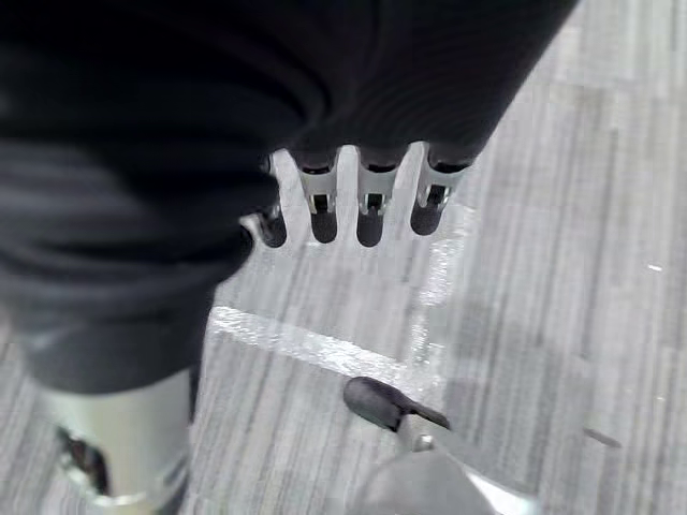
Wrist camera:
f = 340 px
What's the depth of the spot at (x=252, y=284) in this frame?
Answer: Approx. 690 mm
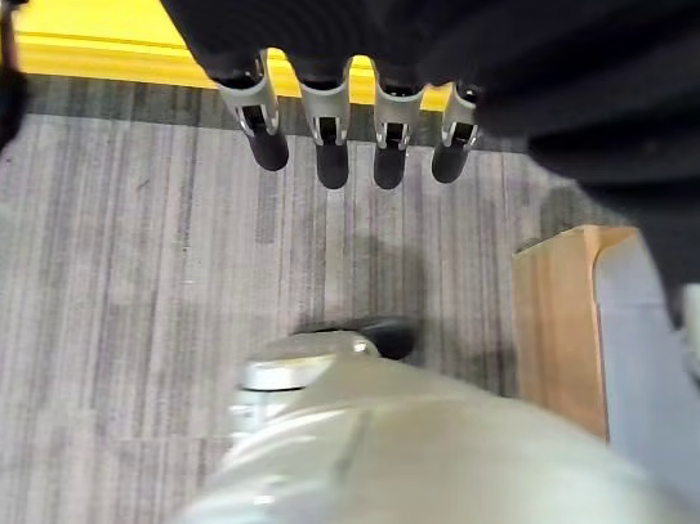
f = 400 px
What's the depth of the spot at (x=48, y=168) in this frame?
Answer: Approx. 643 mm
